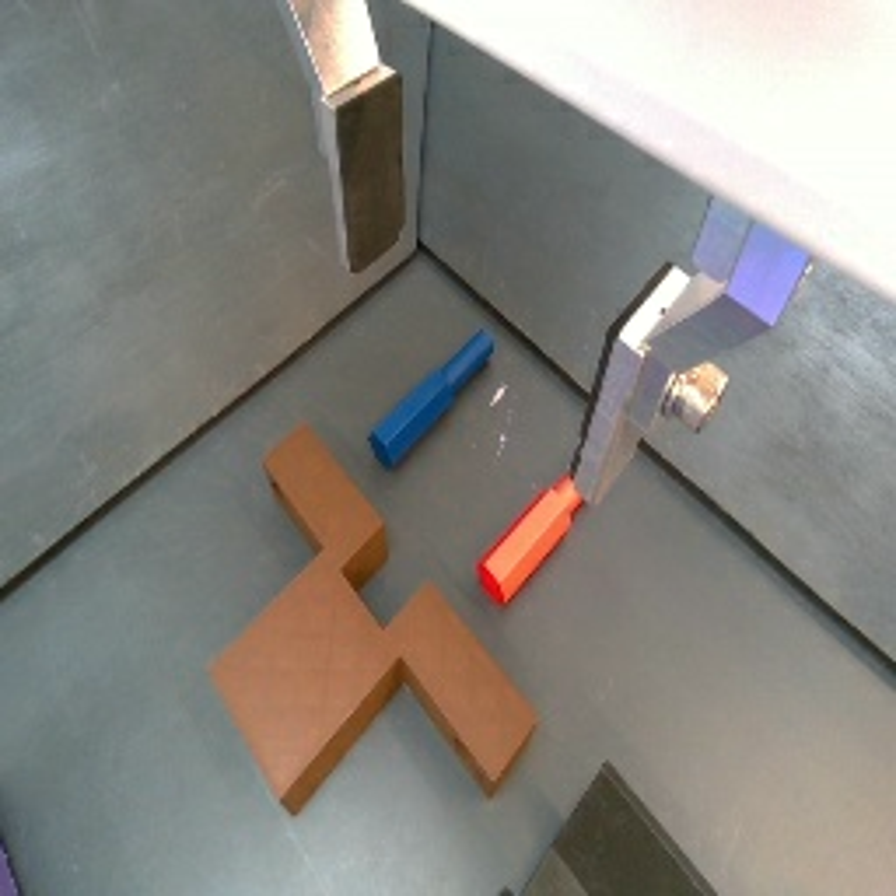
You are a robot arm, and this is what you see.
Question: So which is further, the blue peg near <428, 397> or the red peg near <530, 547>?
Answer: the blue peg

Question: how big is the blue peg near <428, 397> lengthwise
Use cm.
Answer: 10.1 centimetres

